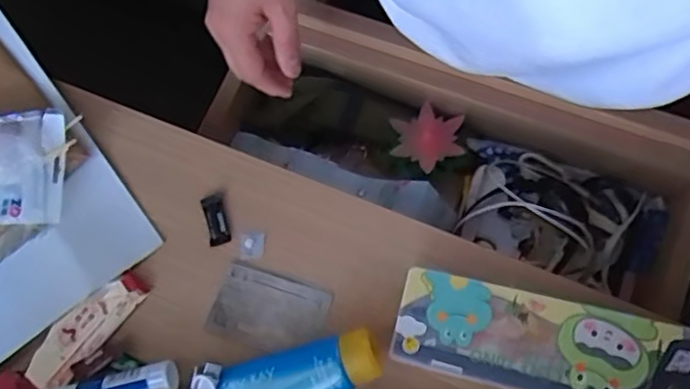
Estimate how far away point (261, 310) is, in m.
0.492
